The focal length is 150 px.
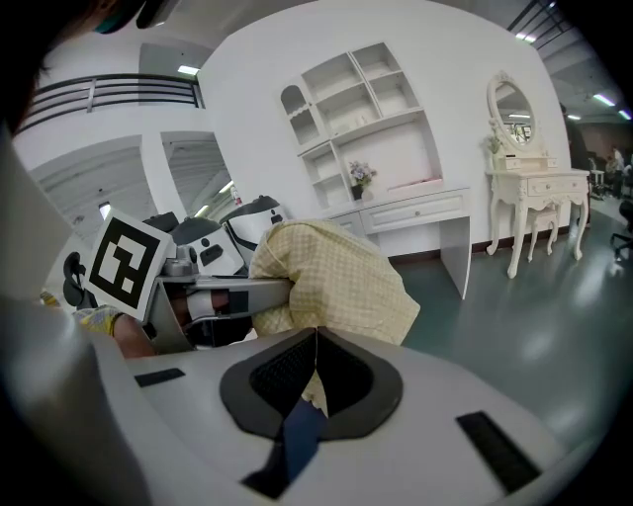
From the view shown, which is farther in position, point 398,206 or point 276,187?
point 276,187

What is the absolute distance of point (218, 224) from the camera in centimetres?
83.2

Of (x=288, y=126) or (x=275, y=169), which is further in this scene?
(x=275, y=169)

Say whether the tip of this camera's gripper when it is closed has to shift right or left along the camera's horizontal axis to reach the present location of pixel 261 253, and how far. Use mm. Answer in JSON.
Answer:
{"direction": "left", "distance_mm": 48}

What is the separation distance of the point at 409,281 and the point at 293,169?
145.2cm

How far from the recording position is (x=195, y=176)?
2.54 meters

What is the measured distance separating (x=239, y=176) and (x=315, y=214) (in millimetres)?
1080

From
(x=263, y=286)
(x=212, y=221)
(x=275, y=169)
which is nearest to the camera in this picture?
(x=263, y=286)

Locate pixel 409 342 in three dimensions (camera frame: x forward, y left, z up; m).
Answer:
(0.717, -0.535, -0.518)

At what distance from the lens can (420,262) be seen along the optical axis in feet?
4.20

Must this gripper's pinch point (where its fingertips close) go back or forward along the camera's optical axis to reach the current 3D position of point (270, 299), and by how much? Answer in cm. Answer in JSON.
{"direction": "forward", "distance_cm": 2.4}

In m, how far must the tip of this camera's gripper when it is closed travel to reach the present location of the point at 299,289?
0.03

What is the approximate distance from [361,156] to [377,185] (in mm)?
271

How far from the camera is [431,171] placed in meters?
0.90

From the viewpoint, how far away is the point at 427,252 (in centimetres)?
123.1

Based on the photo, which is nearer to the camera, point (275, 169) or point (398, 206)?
point (398, 206)

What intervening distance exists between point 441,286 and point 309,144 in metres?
1.47

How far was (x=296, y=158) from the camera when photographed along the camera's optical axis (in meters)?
1.22

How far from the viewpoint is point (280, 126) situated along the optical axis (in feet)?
3.68

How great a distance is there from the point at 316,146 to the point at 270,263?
1.16 m

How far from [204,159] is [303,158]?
2.57m

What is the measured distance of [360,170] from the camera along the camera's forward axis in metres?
0.98

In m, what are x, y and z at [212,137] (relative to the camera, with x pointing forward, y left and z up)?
(1.508, 1.497, 1.640)

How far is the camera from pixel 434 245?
3.860 feet

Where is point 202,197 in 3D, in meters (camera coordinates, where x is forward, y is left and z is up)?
(3.700, 3.543, 1.740)

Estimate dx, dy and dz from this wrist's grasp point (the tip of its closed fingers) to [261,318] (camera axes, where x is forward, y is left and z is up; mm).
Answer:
(30, 50, -12)

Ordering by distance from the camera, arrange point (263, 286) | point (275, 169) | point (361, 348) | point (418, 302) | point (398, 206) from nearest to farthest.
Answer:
point (361, 348) → point (263, 286) → point (398, 206) → point (418, 302) → point (275, 169)
